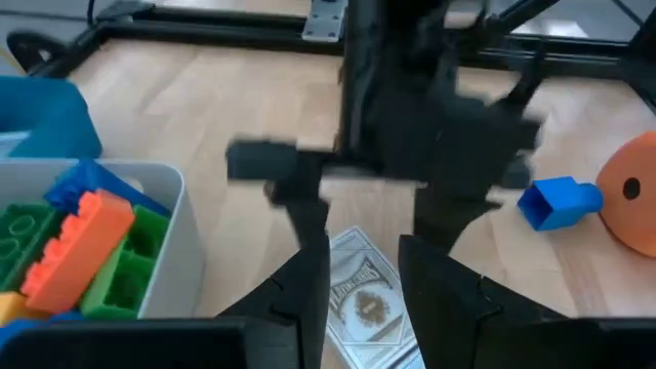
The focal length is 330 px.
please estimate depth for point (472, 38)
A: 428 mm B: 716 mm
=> A
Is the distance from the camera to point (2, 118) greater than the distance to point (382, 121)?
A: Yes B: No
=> A
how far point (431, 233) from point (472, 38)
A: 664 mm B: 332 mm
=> B
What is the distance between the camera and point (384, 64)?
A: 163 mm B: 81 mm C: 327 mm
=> A
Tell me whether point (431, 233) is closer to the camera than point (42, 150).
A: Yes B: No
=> A
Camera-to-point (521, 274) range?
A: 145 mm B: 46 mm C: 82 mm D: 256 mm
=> D
